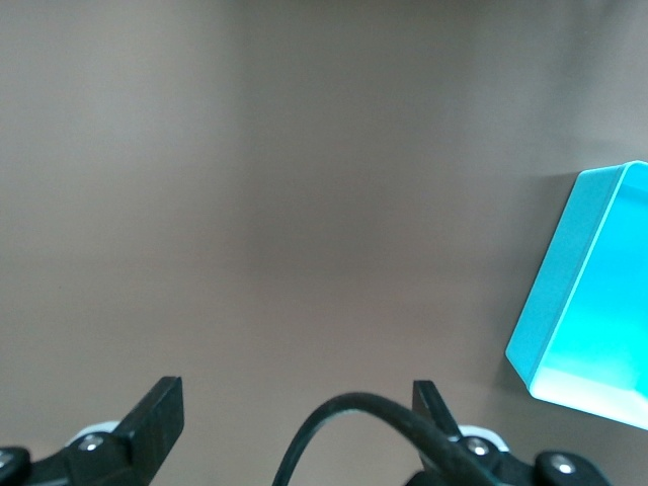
- need distance pixel (115, 271) to pixel (318, 431)
Answer in inches. Reply in plain English.
- The distance of pixel (115, 271) from pixel (318, 431) is about 14.9 inches.
- Range to pixel (605, 389)? Answer in inches. Reply in plain English.
- The distance from the camera to pixel (605, 389) comes out to 21.7 inches.
- How distant is pixel (605, 389) from pixel (188, 19)? Answer in inches. Reply in plain English.
- Pixel (188, 19) and pixel (605, 389) are 29.6 inches apart.
- farther from camera: pixel (474, 77) than pixel (318, 431)? Answer yes or no.
- no
- Tell me the distance between the camera and pixel (188, 19). Answer in inches. Reply in plain English.
- The z-distance from the camera to pixel (188, 19) is 19.2 inches.
- How far is pixel (115, 271) from me, looking through this camera? Answer in inches. Reply in plain English.
- Pixel (115, 271) lies at roughly 21.8 inches from the camera.
- Estimate the true distance between pixel (551, 222) and pixel (579, 355). Answer in inches. Reply in plain English.
- The real-world distance between pixel (551, 222) and pixel (579, 355) is approximately 7.8 inches.
